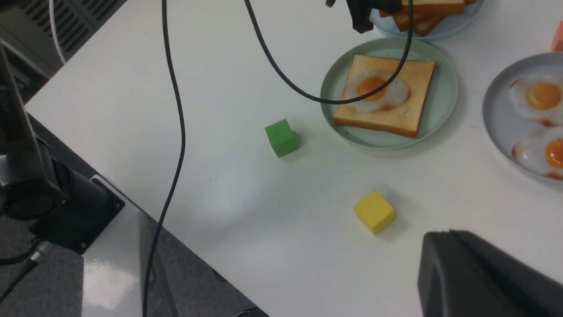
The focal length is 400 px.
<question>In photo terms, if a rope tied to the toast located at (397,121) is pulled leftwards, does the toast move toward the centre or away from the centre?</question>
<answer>Toward the centre.</answer>
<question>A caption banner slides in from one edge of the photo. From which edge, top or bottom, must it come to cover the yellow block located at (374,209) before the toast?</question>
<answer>Bottom.</answer>
